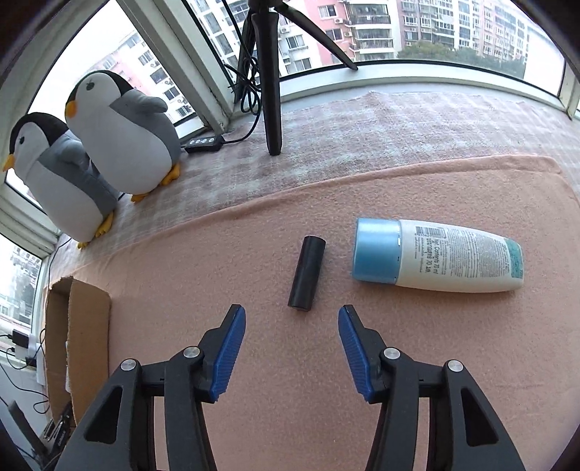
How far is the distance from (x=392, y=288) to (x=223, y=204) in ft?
0.573

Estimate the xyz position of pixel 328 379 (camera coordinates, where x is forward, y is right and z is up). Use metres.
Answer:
(0.132, 0.025, -0.086)

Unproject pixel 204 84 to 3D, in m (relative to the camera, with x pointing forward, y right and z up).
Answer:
(0.219, -0.115, 0.221)

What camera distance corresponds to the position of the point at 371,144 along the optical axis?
0.201m

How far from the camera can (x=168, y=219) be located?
9.57 inches

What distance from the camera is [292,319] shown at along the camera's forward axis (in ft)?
0.513

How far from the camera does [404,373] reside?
6.3 centimetres

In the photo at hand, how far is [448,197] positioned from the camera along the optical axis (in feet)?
0.508

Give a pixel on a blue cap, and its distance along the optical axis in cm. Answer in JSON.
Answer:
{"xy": [377, 251], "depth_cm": 12.9}

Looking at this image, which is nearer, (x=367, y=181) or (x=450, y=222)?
(x=450, y=222)

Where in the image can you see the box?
(79, 341)

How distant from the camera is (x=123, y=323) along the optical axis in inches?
7.96

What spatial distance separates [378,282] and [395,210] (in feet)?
0.202

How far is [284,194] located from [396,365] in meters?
0.168

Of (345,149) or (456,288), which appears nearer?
(456,288)

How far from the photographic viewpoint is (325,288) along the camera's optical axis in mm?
158

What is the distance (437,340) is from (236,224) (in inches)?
7.56

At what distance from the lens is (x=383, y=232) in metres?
0.132

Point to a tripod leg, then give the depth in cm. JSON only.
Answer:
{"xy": [270, 94], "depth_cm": 18.0}

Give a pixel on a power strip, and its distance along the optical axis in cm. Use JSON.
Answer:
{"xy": [203, 143], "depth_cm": 27.3}

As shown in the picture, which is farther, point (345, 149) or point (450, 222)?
point (345, 149)

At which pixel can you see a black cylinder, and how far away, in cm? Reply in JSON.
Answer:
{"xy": [307, 271], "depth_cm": 15.3}
